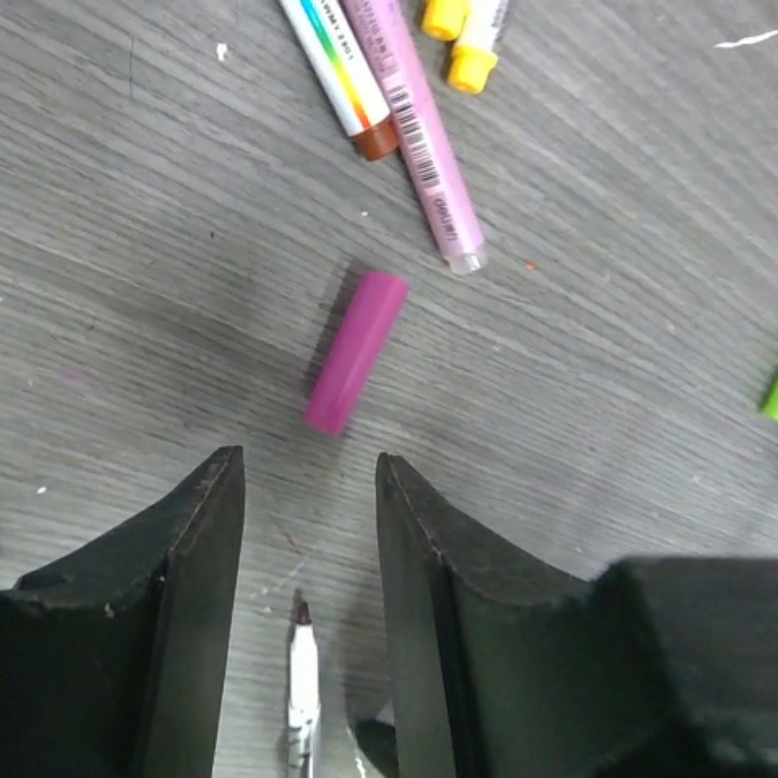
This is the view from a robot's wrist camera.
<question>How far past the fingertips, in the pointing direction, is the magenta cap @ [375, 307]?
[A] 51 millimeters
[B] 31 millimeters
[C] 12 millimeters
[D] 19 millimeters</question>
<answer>B</answer>
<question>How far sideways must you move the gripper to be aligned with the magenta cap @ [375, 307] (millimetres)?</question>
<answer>Right by 16 millimeters.</answer>
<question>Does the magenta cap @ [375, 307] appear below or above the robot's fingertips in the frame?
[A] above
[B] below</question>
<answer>A</answer>
